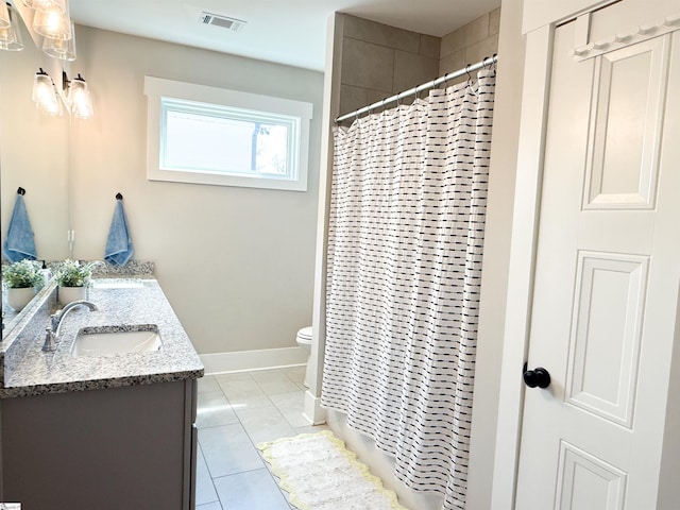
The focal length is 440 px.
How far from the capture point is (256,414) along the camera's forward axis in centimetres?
291

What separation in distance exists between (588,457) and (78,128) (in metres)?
3.34

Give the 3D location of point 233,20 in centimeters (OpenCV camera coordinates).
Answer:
(-66, -145, 274)

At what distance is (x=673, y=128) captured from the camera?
3.35 feet

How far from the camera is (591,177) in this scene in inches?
46.8

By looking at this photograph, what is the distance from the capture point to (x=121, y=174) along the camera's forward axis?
3145 mm

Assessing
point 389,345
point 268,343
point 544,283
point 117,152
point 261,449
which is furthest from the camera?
point 268,343

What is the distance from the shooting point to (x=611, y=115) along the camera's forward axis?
3.77 ft

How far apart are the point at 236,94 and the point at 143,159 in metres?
0.85

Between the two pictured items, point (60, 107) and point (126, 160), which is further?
point (126, 160)

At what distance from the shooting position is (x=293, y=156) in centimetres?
371

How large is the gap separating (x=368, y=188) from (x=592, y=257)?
129cm

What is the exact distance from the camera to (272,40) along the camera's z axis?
3.03m

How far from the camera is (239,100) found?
11.2 feet

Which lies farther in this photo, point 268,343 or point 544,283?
point 268,343

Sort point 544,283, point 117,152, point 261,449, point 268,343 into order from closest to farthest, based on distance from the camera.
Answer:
point 544,283 → point 261,449 → point 117,152 → point 268,343

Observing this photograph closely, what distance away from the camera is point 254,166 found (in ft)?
11.9

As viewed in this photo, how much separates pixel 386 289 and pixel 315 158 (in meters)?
1.89

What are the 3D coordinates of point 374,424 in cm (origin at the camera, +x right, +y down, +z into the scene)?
(18, 86, 225)

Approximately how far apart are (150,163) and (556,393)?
2.97m

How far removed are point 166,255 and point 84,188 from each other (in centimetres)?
71

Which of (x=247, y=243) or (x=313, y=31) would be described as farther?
(x=247, y=243)

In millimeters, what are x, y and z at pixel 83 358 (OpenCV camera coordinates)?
(-873, 352, 1504)
